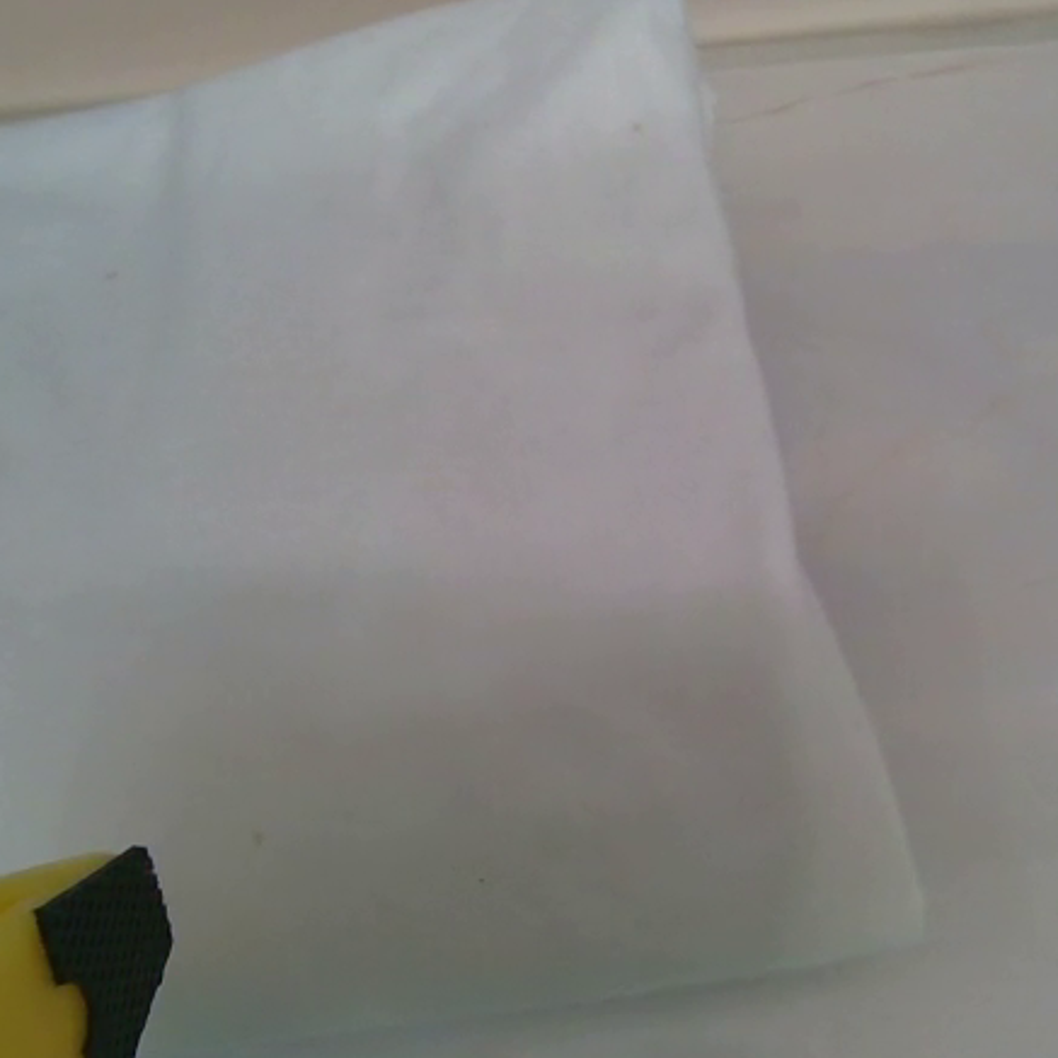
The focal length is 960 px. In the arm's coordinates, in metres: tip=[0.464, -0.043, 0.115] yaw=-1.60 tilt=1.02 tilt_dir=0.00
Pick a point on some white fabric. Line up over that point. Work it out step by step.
White fabric: pixel (570, 717)
Spot straight below the gripper: (651, 1020)
Gap right in the picture ≈ -0.012 m
Gap up in the picture ≈ 0.046 m
Picture right, in the arm's axes = (cos(yaw), sin(yaw)) = (cos(-1.60), sin(-1.60)) = (-0.029, -1.000)
Picture up, in the arm's axes = (-sin(yaw), cos(yaw)) = (1.000, -0.029)
Move = gap right × picture right + gap up × picture up = -0.012 × (-0.029, -1.000) + 0.046 × (1.000, -0.029) = (0.046, 0.011) m
Goal = tip + move = (0.464, -0.043) + (0.046, 0.011) = (0.510, -0.032) m
Length of the move = √(0.046² + 0.011²) = 0.047 m
Lined up already (within 0.02 m)? 0.047 ≥ 0.02, so no
